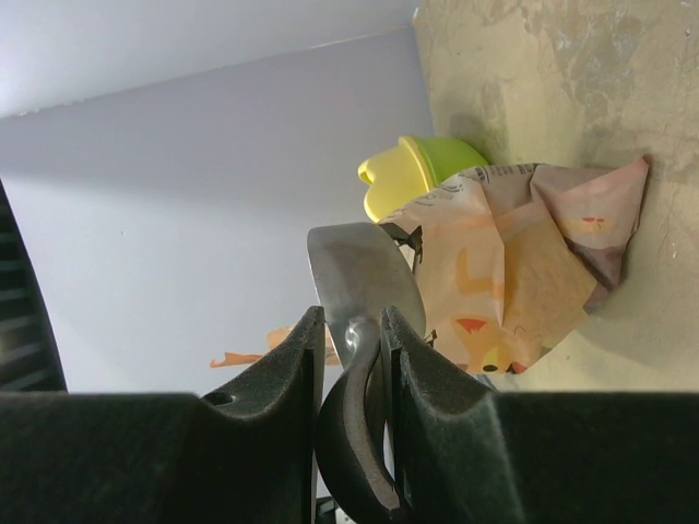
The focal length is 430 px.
Compute the depth of point (476, 192) in camera coordinates. Tell me briefly.
The depth is 305 millimetres.

distance from camera to point (394, 427)? Tell me briefly.
Looks like 108 millimetres.

Is point (568, 197) farther from the camera than point (84, 284), or is it the other way around? Tell me briefly.
The more distant is point (84, 284).

depth of point (338, 131)
Tell me briefly.
It's roughly 897 millimetres from the lens.

What's the range from the camera to point (392, 254)? Tell me briefly.
Around 188 millimetres.

